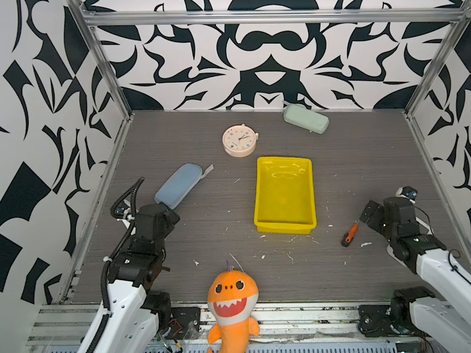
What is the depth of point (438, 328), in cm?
56.8
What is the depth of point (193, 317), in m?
0.755
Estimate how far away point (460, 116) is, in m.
0.988
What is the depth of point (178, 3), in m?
0.942
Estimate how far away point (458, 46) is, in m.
1.012
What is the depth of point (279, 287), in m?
0.815
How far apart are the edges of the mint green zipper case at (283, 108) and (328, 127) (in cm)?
19.6
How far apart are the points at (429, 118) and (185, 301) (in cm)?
102.6
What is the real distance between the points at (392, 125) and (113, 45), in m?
1.098
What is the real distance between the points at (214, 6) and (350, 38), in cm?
47.3
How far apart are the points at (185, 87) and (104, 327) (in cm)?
88.4
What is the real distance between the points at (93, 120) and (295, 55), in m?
0.754
